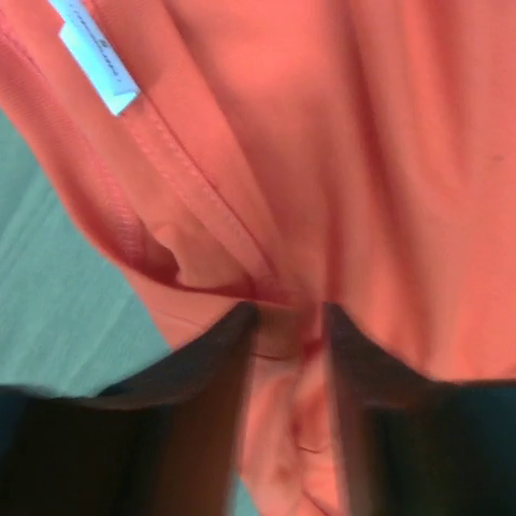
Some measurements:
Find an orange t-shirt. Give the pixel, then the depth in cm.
(x=474, y=161), 14.4 centimetres
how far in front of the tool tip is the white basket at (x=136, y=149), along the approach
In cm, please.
Not found.
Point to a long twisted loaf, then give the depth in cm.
Not in frame.
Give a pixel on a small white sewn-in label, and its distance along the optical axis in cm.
(x=94, y=56), 12.2 centimetres
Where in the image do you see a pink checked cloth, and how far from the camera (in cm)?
No pink checked cloth visible.
